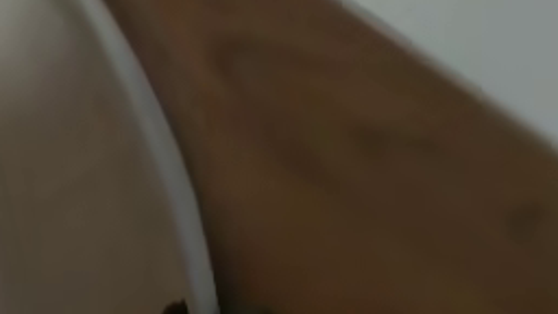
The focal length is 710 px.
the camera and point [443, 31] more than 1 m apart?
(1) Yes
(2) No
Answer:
(2)
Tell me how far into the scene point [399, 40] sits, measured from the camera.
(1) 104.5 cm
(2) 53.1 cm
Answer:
(2)
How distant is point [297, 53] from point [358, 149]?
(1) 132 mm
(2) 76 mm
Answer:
(2)
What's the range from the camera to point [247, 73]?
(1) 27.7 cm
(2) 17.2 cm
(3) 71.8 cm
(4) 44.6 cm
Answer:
(4)
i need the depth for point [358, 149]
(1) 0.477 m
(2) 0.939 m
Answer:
(1)
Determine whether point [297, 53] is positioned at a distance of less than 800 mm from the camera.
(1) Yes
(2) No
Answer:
(1)
